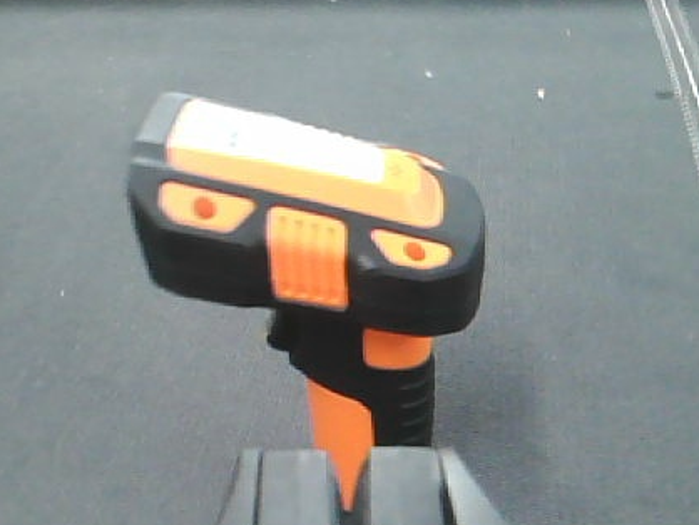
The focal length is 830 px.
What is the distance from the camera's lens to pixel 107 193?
573mm

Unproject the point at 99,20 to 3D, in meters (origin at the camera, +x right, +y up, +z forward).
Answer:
(-0.251, 0.243, 0.841)

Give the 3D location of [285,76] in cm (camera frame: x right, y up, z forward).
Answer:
(-5.4, 15.8, 70.4)

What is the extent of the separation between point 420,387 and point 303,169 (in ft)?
0.30

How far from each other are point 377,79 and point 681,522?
0.45m

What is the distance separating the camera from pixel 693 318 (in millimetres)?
431

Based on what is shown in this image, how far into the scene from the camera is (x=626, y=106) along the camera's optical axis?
24.43 inches

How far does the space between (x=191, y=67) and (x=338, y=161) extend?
0.53 m

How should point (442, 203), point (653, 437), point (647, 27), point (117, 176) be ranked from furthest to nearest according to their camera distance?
point (647, 27), point (117, 176), point (653, 437), point (442, 203)

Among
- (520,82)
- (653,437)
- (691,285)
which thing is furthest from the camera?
(520,82)

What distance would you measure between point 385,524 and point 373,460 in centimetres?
1.2

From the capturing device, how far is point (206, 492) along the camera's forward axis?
1.190 ft

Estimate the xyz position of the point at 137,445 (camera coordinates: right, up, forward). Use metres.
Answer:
(-0.099, -0.086, 0.387)

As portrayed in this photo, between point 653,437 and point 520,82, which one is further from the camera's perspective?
point 520,82

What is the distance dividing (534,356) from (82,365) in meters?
0.23

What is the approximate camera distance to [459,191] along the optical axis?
0.824ft

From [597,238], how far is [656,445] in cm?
15.8

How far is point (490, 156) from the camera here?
1.896ft

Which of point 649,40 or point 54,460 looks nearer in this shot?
point 54,460

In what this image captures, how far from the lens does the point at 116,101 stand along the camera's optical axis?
0.69 meters

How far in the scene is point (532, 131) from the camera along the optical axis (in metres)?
0.60

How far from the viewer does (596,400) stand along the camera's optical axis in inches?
15.41

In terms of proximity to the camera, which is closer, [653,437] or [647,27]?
[653,437]
